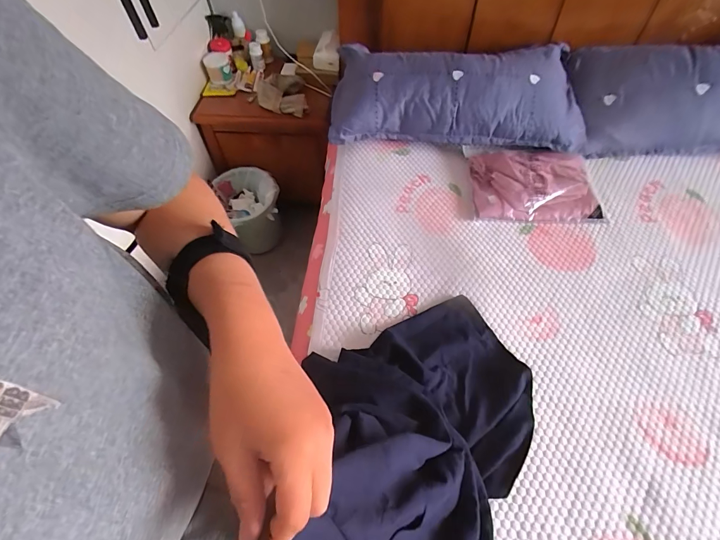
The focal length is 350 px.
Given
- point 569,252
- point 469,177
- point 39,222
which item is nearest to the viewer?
point 39,222

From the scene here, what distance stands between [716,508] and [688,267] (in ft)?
1.665

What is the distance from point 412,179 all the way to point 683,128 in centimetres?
75.0

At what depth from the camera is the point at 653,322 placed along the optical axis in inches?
30.02

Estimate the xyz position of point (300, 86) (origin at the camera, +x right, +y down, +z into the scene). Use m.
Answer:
(-0.210, -0.653, 1.252)

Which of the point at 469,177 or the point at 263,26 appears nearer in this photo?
the point at 469,177

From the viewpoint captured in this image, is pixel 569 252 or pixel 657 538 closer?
pixel 657 538

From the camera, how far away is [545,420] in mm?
653

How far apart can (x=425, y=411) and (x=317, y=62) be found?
1.191 m

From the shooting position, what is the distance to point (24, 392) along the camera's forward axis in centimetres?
13.5

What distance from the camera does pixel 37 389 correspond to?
0.139 m

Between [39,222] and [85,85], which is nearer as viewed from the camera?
[39,222]

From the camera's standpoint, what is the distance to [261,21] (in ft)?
4.007

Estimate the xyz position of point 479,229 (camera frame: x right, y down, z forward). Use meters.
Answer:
(0.310, -0.105, 0.911)

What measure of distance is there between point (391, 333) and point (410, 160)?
1.762 ft

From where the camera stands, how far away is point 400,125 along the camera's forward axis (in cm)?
98.4

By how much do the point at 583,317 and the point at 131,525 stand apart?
0.846m

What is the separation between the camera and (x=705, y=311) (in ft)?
2.495

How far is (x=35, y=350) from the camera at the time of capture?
139 mm

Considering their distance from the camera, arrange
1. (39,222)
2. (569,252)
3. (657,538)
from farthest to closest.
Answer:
(569,252) → (657,538) → (39,222)

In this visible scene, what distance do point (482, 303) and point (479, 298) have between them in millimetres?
14

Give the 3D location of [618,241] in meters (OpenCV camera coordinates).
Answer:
(0.647, -0.072, 0.883)

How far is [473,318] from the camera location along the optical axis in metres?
0.761
